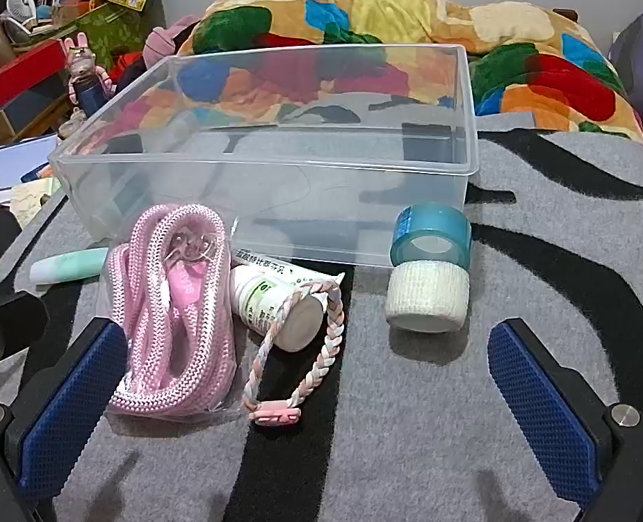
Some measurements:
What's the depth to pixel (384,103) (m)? Looks like 0.321m.
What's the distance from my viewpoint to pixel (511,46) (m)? 0.659m from the camera.
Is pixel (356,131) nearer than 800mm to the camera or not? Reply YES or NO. YES.
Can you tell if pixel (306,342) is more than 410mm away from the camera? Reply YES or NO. NO.
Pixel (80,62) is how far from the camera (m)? 1.012m or so.
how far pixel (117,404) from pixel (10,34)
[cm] Roughly 211.3cm in a straight line.
